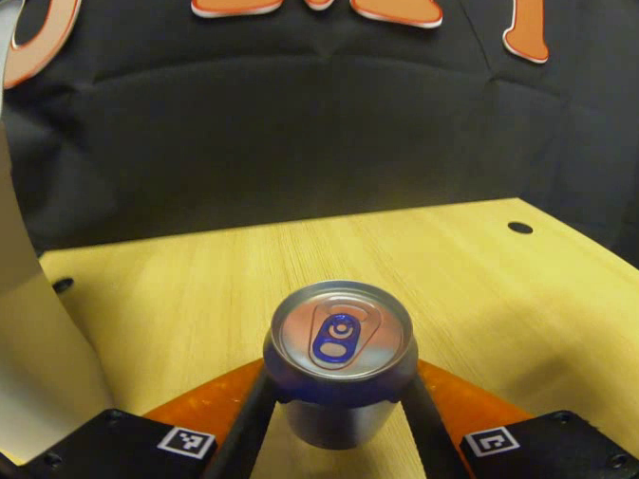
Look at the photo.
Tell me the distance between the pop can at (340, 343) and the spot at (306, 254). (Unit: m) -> 0.355 m
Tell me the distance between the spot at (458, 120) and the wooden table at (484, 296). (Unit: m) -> 0.378 m
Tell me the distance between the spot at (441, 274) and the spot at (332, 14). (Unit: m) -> 0.471 m
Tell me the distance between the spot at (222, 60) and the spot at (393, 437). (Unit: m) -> 0.547 m
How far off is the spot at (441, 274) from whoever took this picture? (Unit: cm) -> 40.1 cm
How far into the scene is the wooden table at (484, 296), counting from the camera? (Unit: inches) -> 13.8 in
